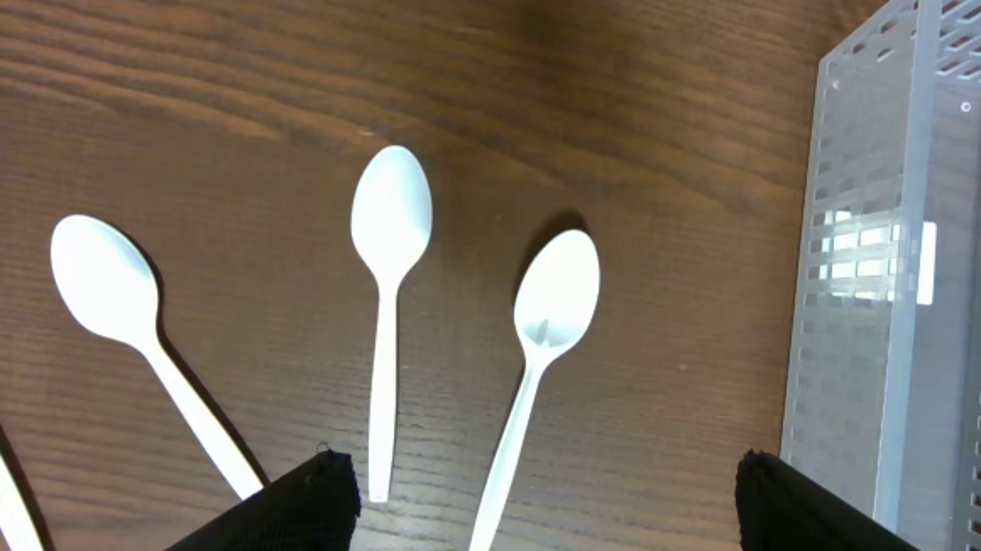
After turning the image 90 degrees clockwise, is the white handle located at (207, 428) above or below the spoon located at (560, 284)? above
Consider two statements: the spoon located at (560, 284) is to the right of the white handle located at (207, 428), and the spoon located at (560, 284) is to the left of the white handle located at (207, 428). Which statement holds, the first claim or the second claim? the first claim
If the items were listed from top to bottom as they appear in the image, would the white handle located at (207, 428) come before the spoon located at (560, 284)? no
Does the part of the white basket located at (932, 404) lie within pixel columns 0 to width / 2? no
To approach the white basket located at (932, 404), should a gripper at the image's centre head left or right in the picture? right
